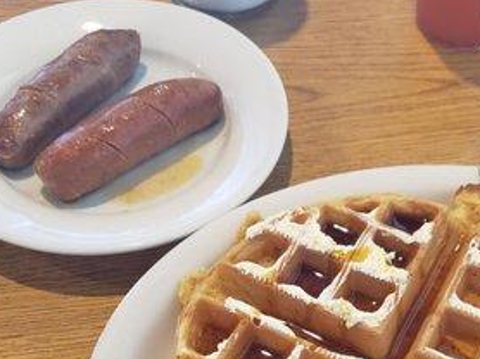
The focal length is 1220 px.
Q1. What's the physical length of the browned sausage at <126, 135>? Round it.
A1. 9 cm.

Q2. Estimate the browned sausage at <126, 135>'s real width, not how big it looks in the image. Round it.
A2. 3 cm.

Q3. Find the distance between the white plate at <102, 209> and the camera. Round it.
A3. 57 cm.

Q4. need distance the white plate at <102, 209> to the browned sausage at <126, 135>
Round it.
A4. 4 cm.

